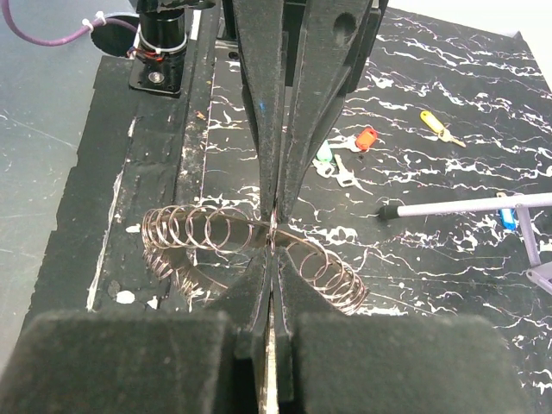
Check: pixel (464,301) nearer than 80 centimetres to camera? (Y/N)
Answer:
Y
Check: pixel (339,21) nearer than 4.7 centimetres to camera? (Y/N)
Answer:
N
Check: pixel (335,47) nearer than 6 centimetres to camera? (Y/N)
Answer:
N
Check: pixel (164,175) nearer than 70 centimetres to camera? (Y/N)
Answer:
Y
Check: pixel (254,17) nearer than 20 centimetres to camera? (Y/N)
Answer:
Y
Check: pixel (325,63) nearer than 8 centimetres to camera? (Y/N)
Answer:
N
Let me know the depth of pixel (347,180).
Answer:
47.7 centimetres
